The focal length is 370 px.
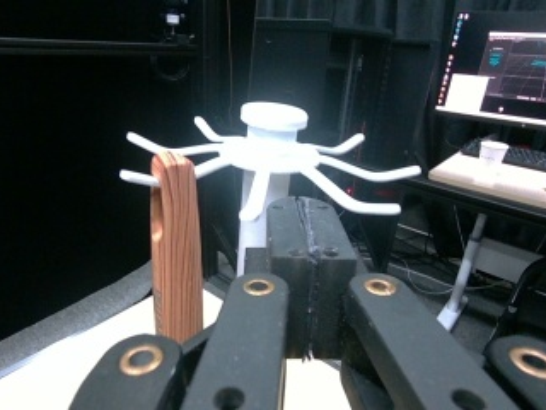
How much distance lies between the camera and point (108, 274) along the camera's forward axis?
59.25 inches

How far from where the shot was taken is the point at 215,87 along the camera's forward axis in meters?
1.402

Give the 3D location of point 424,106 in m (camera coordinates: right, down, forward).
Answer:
(0.622, -0.405, 1.540)

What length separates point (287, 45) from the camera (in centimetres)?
131.5

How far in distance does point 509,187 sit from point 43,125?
139.1cm

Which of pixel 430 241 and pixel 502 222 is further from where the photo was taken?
pixel 430 241

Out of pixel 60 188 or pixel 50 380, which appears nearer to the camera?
pixel 50 380

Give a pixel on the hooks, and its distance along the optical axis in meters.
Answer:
[270, 149], 0.140 meters

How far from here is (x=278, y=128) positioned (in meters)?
0.137

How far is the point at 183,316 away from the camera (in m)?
0.165

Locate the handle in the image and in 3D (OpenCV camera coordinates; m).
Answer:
(178, 248), at (-0.040, 0.018, 0.154)

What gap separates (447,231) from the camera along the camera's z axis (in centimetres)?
204.8

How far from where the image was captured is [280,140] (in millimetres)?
140

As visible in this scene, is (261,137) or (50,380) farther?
(50,380)

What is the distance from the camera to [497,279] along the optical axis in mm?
1847

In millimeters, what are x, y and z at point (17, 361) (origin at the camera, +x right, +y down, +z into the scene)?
(-820, 502, 1156)

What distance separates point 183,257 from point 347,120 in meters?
1.913

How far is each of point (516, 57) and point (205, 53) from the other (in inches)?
42.45

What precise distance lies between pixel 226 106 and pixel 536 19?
1.099 meters
